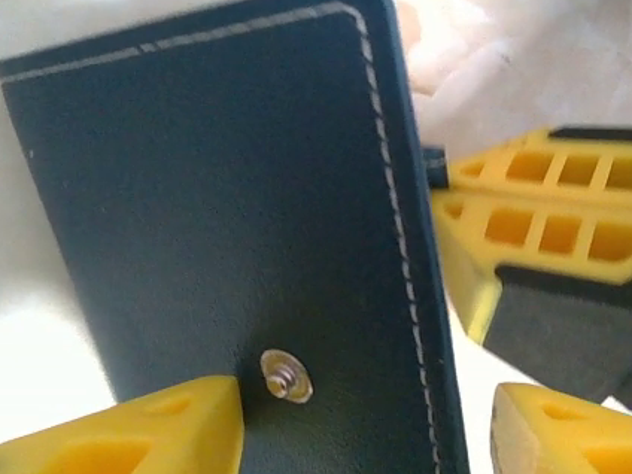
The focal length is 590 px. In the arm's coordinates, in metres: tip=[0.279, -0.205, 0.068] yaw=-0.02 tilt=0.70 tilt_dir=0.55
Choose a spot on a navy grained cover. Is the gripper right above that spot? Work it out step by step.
Navy grained cover: at (221, 155)
Spot straight below the gripper: (367, 408)
Gap right in the picture ≈ -0.022 m
Gap up in the picture ≈ 0.041 m
Picture right, in the arm's axes = (cos(yaw), sin(yaw)) = (cos(-0.02), sin(-0.02)) = (1.000, -0.020)
Picture up, in the arm's axes = (-sin(yaw), cos(yaw)) = (0.020, 1.000)
Move = gap right · picture right + gap up · picture up = -0.022 · (1.000, -0.020) + 0.041 · (0.020, 1.000) = (-0.021, 0.041) m
Goal = tip + move = (0.279, -0.205) + (-0.021, 0.041) = (0.258, -0.164) m
Distance to move = √((-0.021)² + 0.041²) = 0.046 m
Lined up (within 0.02 m)? 0.046 ≥ 0.02, so no
